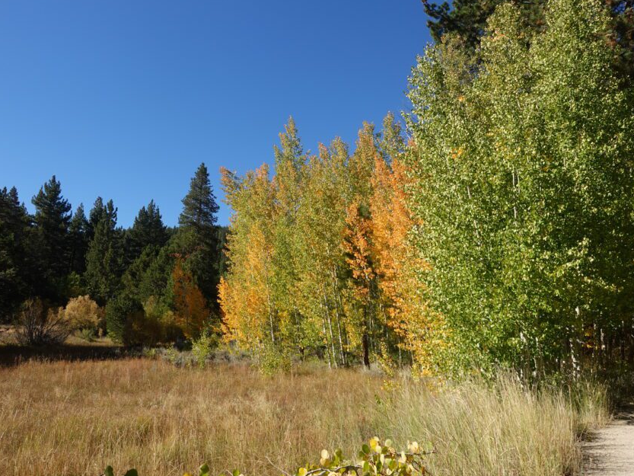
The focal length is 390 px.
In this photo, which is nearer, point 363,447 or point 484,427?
point 363,447

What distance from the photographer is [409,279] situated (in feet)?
33.9

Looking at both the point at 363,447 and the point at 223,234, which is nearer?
the point at 363,447

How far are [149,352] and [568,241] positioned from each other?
79.1 ft

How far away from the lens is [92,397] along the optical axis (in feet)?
36.9

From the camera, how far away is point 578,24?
1140 centimetres

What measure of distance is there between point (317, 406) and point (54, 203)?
2329 inches

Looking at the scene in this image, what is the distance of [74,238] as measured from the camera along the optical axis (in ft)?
187

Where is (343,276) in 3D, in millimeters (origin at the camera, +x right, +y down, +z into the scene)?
(1260, 1816, 18543)

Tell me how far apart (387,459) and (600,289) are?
25.9ft

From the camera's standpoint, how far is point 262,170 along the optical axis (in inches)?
1241

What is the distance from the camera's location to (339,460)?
197 cm

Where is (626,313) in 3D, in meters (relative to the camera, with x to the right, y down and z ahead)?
(8.71, 2.12, 11.03)

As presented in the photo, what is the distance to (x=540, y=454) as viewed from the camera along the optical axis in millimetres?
4767

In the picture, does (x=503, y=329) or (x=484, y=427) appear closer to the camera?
(x=484, y=427)

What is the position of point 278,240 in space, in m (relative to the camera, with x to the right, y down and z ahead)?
(-2.11, 0.13, 21.08)

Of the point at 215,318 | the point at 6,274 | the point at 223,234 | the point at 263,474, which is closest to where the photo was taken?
the point at 263,474

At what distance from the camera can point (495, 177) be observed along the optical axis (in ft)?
25.1

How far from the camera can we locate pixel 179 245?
4604 centimetres

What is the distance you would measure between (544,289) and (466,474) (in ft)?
12.6

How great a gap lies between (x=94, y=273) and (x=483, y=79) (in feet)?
166

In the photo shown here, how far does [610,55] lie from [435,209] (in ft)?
26.4

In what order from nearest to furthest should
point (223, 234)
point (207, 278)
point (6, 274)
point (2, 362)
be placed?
1. point (2, 362)
2. point (6, 274)
3. point (207, 278)
4. point (223, 234)
